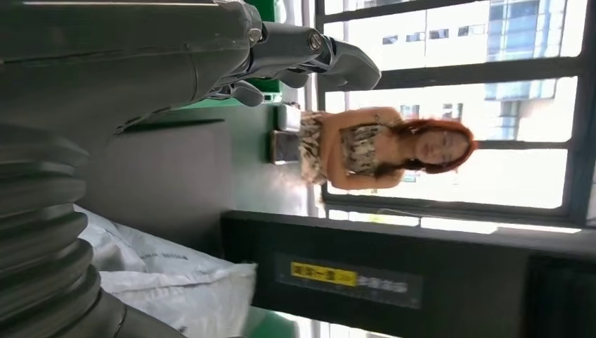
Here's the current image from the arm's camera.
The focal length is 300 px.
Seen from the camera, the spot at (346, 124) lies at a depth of 1.27 m.
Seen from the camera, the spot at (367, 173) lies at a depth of 1.30 m.
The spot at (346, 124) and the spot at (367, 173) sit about 0.23 m from each other.
